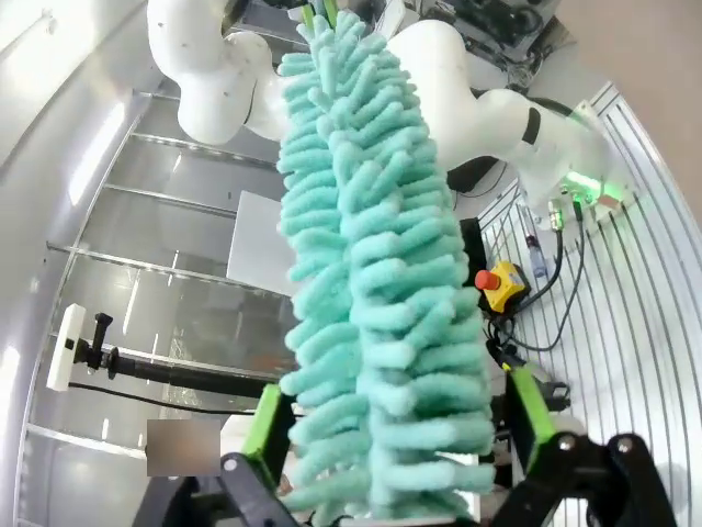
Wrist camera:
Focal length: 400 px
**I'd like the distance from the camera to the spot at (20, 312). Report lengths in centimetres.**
Approximately 180.1 cm.

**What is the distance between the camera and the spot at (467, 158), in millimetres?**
Roughly 524 mm from the viewpoint.

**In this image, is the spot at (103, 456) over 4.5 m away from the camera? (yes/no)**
No

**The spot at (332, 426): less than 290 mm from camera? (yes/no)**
Yes

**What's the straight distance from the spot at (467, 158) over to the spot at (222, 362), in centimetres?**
Roughly 219.5 cm in a straight line.

